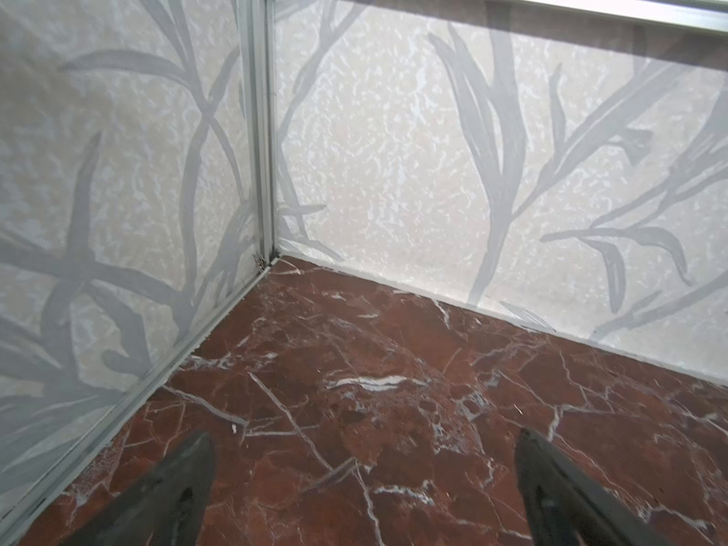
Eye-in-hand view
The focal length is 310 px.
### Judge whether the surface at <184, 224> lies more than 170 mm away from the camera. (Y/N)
Y

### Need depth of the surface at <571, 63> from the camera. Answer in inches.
14.2

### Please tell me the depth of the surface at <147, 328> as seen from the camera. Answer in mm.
376

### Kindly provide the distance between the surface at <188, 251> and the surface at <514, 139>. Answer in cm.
46.3

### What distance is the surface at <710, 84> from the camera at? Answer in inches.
13.4

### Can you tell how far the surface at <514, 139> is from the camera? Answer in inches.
16.3

